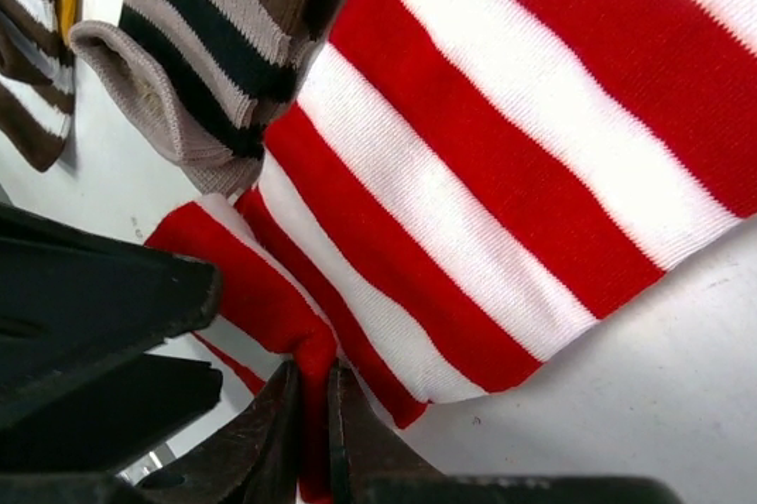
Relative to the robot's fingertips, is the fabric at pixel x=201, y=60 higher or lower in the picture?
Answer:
Higher.
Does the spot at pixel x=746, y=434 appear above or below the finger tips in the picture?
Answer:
Below.
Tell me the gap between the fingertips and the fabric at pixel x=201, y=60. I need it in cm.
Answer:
9.1 cm.
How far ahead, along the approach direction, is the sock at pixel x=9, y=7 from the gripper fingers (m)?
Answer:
0.145 m.
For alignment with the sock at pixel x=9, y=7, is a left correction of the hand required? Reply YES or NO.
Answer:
YES.
